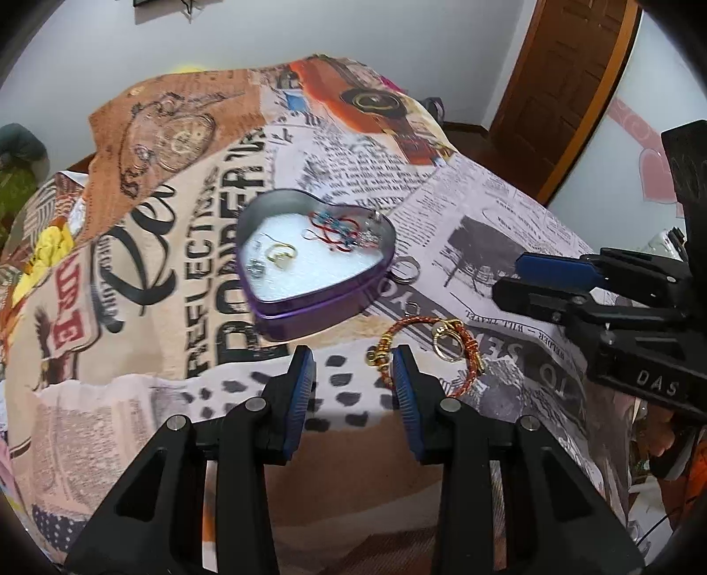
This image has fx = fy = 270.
Subtracting the depth of the purple heart tin at (309,266) from that of point (350,175) gives 9.1 centimeters.
Seen from the camera, the tiny link at (411,308) lies at a depth of 16.9 centimeters.
The bedspread at (186,248) appears at a camera distance of 17.9 centimeters.
Seen from the camera, point (228,95) lies at a depth of 40.0 centimeters.
Measured point to point, the purple heart tin at (309,266) and the tiny link at (411,308) are 6.8 centimeters apart.
From the lens, point (310,317) is about 13.8 centimeters away.
